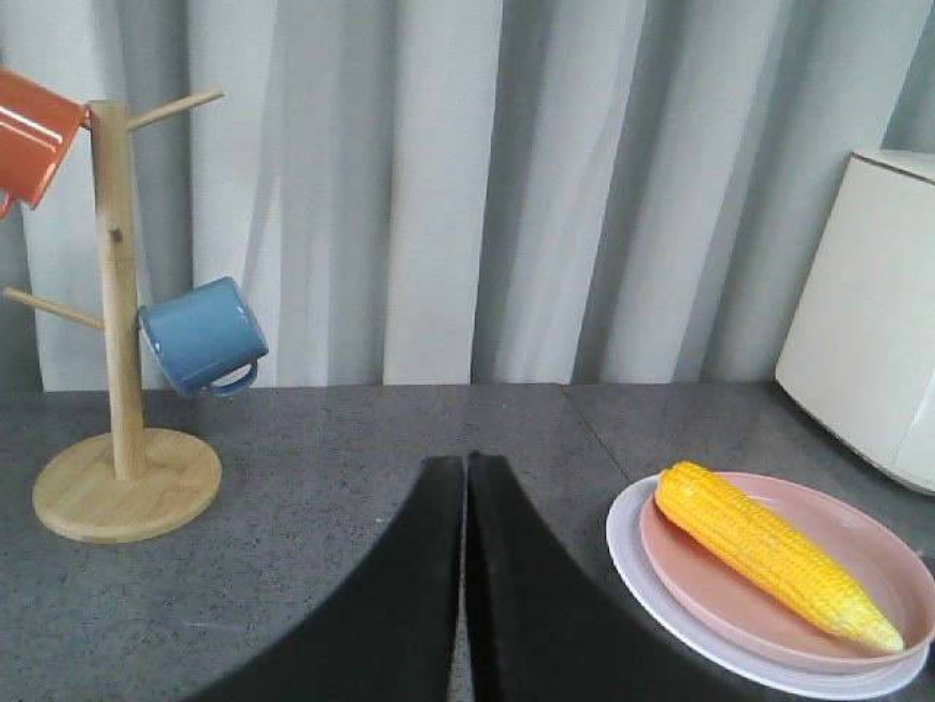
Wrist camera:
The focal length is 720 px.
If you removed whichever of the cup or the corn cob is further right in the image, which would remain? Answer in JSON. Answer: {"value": "the cup"}
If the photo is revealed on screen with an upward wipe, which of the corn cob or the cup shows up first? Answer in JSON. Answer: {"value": "the corn cob"}
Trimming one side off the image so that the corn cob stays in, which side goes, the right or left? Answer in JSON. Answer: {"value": "left"}
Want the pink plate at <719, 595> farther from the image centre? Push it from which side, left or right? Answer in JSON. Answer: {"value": "left"}
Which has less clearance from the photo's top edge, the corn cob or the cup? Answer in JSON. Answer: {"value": "the cup"}
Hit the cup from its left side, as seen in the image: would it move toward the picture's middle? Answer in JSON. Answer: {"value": "yes"}
